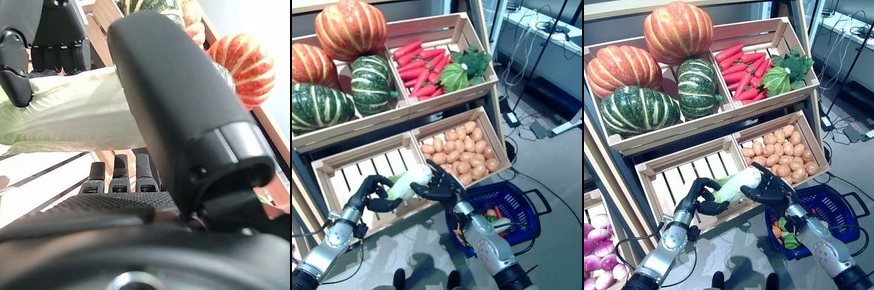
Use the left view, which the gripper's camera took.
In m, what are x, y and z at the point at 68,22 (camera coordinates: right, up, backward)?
(-0.088, 0.139, -0.203)

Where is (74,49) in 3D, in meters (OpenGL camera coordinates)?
(-0.091, 0.123, -0.232)

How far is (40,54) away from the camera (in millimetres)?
234

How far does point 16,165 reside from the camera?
36.8cm

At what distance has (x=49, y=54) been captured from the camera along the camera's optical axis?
23.4 centimetres

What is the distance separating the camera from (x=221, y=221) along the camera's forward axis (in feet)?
0.19

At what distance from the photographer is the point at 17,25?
0.15m

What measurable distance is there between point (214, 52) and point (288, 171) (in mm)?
485

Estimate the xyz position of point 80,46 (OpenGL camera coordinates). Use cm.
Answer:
(-8.3, 12.7, -23.2)

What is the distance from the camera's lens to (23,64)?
0.521ft

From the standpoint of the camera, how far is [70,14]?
197mm

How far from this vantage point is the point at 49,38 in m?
0.22

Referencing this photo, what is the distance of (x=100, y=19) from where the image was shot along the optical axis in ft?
1.28
